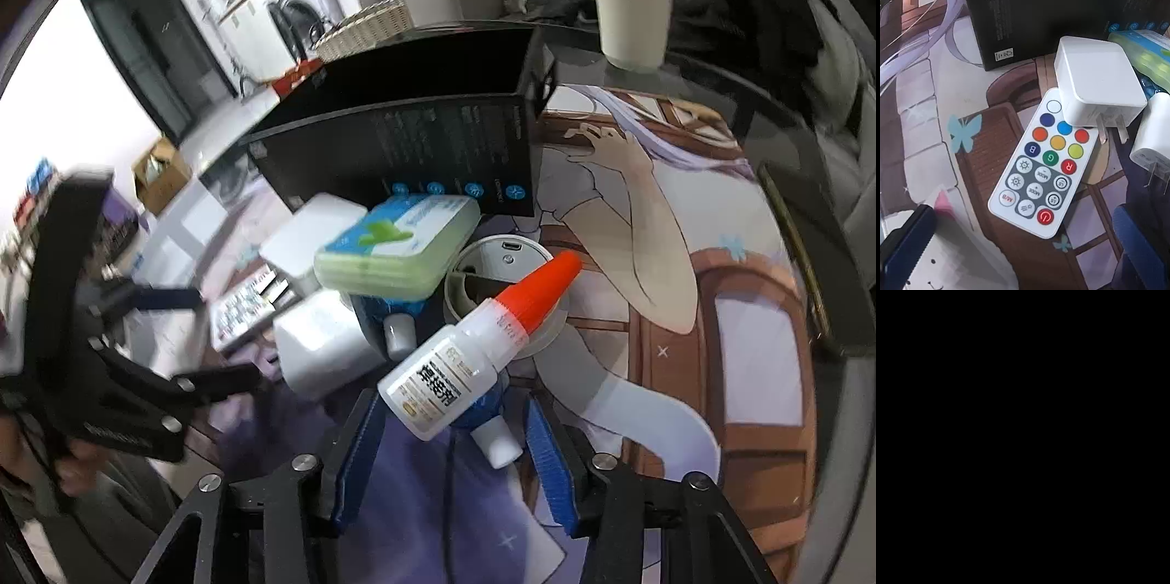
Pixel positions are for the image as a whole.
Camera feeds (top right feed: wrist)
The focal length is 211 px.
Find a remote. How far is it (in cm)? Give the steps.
Location: (1044, 164)
Edges: (1016, 147), (1079, 180)
Span in pixels = √((1079 − 1016)² + (180 − 147)²) = 71 px
Real span ≈ 3.9 cm
Distance = focal length × real span / span in pixels = 211 × 3.9 / 71 = 11.6 cm
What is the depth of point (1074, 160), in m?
0.115
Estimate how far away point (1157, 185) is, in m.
0.117
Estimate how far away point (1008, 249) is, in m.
0.107
